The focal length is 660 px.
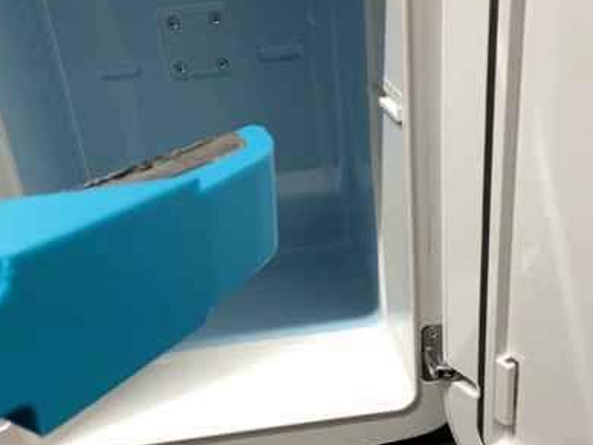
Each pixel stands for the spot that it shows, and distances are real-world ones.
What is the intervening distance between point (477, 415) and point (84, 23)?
296 millimetres

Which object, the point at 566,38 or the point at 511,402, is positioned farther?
the point at 511,402

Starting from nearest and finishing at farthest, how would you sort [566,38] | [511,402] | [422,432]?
1. [566,38]
2. [511,402]
3. [422,432]

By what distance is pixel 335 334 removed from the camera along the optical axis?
0.427 m

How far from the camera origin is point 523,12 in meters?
0.249

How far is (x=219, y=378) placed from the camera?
1.313ft

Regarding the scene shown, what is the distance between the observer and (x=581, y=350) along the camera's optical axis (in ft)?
0.855

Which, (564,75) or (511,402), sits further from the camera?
(511,402)

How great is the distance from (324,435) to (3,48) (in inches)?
10.50

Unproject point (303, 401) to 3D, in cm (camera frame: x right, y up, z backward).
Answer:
(0.4, -10.2, -37.5)

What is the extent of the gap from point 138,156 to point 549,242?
0.825 feet

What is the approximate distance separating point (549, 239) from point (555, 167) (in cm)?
2.9

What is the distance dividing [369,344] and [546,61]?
21.9 cm

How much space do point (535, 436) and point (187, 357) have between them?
0.218 meters

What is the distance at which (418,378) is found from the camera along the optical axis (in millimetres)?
355

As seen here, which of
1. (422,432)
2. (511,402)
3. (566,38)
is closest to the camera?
(566,38)

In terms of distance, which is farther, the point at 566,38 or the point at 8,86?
the point at 8,86

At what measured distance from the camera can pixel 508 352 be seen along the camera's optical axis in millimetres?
300

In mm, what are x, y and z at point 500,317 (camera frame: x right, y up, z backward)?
(91, -43, -297)

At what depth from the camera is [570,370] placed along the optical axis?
26.8 centimetres

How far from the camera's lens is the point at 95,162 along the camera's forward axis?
1.341 ft

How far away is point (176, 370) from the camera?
1.346ft

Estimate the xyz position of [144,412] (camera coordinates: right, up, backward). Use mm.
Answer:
(-88, -110, -381)
